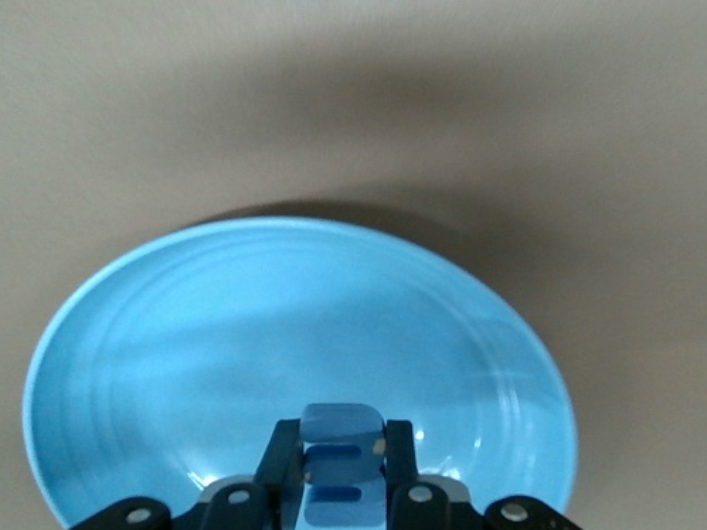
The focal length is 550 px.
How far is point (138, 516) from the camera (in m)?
0.107
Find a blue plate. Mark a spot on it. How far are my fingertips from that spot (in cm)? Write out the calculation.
Where the fingertips would meet: pixel (342, 451), depth: about 16.4 cm
Blue plate: pixel (223, 326), depth: about 19.7 cm
Ahead = object depth - fingertip depth = 19.7 - 16.4 = 3.3 cm
Right of the fingertips: about -4.5 cm
Down from the fingertips: about -3.3 cm
Straight-line distance = sqrt(ahead^2 + right^2 + down^2) = sqrt(3.3^2 + (-4.5)^2 + (-3.3)^2) = 6.5 cm
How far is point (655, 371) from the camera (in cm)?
20.7
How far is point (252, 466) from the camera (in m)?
0.220
